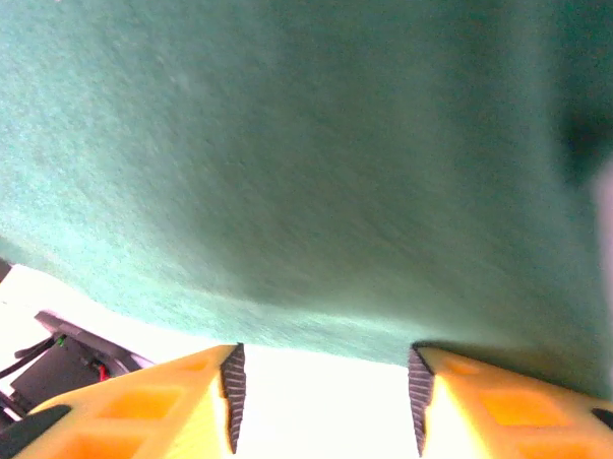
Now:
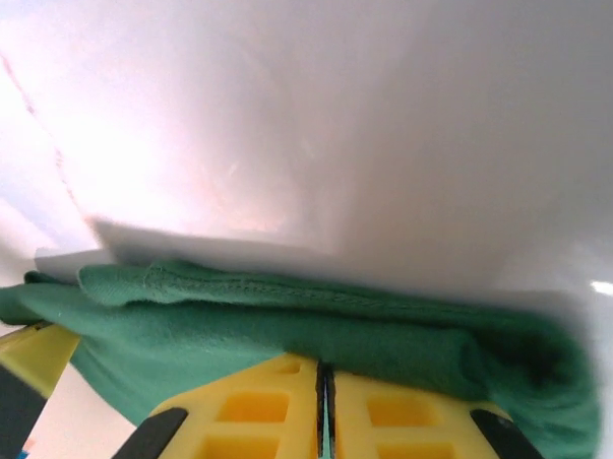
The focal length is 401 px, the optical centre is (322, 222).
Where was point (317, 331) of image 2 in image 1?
moved
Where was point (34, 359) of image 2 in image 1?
out of view
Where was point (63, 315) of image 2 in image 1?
out of view
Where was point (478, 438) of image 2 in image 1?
on the gripper
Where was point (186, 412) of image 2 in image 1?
on the gripper
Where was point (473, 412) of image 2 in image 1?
on the gripper
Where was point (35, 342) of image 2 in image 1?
out of view
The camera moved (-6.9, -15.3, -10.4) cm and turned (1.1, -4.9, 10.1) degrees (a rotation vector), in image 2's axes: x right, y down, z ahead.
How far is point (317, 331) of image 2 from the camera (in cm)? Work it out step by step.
In image 1: it moved, so can't triangulate
Estimated depth ≈ 8.8 cm
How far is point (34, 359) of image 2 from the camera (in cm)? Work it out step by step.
In image 1: out of view, so can't triangulate
Estimated depth ≈ 20.6 cm
